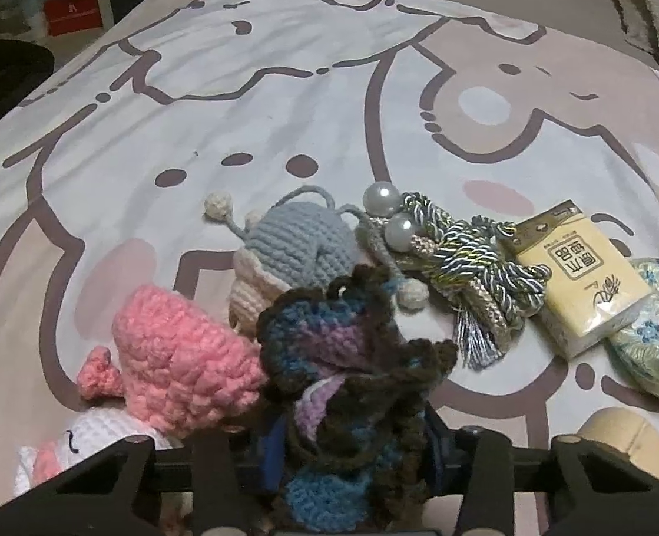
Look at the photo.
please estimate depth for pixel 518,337 7.8 inches
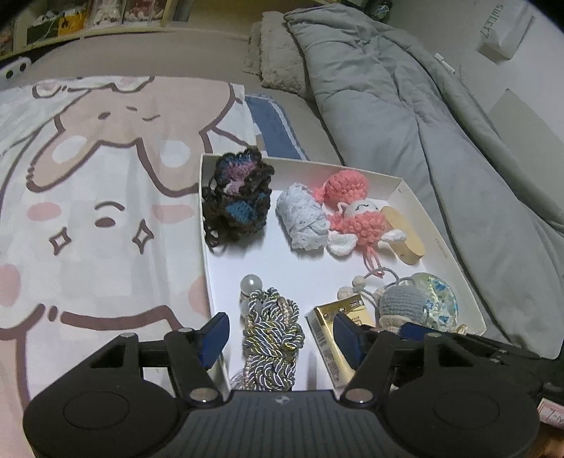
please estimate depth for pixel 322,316 8.8 inches
